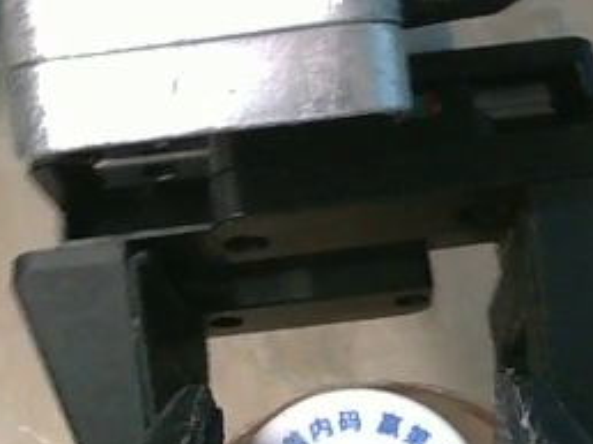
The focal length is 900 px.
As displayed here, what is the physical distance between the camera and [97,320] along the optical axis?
14.5 centimetres

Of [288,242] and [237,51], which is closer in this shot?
[237,51]

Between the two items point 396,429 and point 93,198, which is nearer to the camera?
point 396,429

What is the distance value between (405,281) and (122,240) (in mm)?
66

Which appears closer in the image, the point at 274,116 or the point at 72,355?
the point at 274,116

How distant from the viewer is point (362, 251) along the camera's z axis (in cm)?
18.8

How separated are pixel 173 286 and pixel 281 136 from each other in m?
0.040

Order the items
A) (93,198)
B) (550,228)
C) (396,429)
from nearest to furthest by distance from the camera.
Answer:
(396,429) < (550,228) < (93,198)

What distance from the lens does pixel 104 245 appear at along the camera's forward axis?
5.79 inches

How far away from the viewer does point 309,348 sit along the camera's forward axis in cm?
41.1

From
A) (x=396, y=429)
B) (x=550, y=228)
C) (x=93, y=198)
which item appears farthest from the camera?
(x=93, y=198)

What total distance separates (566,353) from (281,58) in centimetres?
7.7

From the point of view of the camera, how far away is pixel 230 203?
147 mm

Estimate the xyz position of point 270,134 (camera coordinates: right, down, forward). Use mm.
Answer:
(-4, -15, 149)

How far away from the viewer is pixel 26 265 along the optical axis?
0.146 metres

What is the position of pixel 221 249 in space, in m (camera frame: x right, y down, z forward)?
(-0.013, 0.005, 0.163)

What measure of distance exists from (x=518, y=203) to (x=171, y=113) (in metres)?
0.078

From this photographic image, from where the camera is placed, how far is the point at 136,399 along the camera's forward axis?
0.145 m

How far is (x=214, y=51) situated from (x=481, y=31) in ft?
1.502

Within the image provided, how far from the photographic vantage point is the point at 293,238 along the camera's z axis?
0.157m

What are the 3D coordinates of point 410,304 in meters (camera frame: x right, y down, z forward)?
(0.025, 0.018, 0.201)

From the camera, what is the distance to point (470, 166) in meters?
0.144
